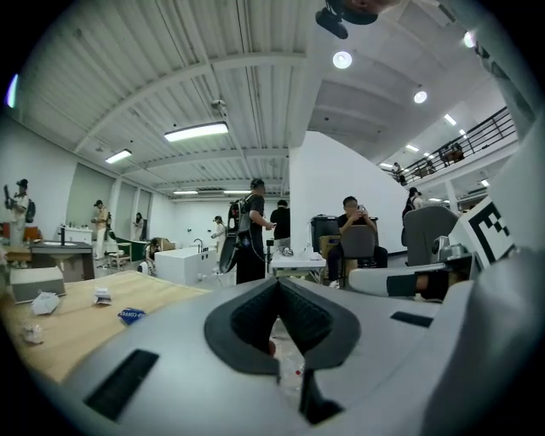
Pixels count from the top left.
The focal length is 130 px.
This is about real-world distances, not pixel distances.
What is the Euclidean distance between point (253,100) and point (243,144)? No need to be exact.
1.1 meters

Work out how far point (307,102) is from point (325,117). No need to be exact.
4.6 meters

Point (307,102) — depth? No need to be exact.
1.3 meters

Distance, point (369,124) to point (198,138)? No need to be exact.
6.9 meters

What's the depth to point (369,124)? No need to be exact.
4.5 meters

Could you estimate how far point (243,144) is from the camera? No need to be exact.
2.6 meters

Between point (198,138) and point (325,117), which is further from where the shot was taken?
point (325,117)

